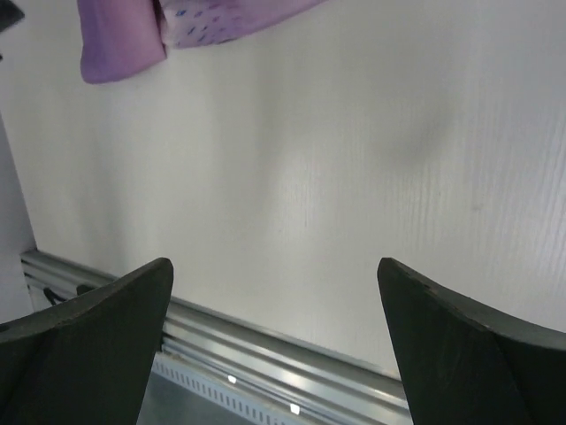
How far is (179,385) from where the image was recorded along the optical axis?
53.0cm

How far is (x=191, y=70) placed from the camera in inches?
13.58

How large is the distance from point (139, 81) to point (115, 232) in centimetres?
22.5

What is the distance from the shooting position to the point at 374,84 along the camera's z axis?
0.26 meters

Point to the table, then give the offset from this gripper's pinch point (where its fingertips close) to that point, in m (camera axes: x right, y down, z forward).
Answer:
(354, 133), offset (0.062, -0.087, 0.133)

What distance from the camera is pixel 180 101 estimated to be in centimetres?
36.4

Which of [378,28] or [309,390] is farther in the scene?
[309,390]

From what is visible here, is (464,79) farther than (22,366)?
Yes

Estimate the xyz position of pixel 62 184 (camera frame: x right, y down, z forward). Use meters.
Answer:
(-0.344, -0.048, 0.535)

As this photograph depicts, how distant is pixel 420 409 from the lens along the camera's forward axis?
106mm

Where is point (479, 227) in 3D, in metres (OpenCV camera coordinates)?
(0.146, 0.009, 0.255)

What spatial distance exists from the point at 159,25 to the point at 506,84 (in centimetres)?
31.9

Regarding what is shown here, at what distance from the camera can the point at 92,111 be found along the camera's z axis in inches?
17.43

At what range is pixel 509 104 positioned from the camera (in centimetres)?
22.3

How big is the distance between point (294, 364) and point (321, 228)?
175 millimetres

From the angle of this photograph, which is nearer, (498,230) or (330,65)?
(498,230)

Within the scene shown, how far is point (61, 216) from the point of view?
56.6 centimetres

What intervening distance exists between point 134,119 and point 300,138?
220 millimetres
